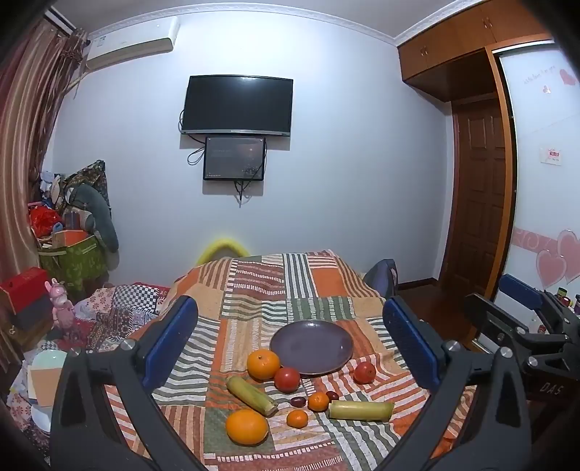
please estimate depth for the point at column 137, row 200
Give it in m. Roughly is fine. Roughly 1.29 m.
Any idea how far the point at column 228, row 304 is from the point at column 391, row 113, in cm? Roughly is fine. Roughly 188 cm.
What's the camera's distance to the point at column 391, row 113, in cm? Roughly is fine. Roughly 157 cm.
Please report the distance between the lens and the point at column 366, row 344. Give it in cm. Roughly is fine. Roughly 48 cm.
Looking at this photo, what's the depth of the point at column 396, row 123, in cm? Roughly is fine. Roughly 160 cm.
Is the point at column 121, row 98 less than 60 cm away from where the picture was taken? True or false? False.
